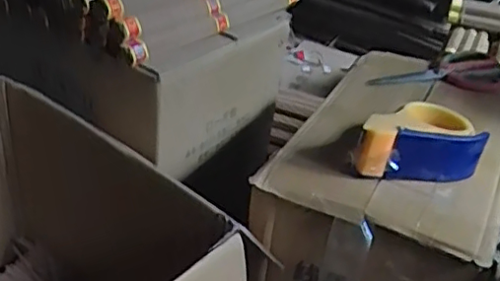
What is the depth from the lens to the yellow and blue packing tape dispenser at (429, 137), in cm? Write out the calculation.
Opposite edges: (360, 137), (486, 144)
Physical span across the view ≈ 14.6 cm
Apparent span = √((486 − 360)² + (144 − 137)²) = 126 px
Focal length ≈ 610 px
Distance from the camera = focal length × physical span / apparent span = 610 × 14.6 / 126 = 70.7 cm
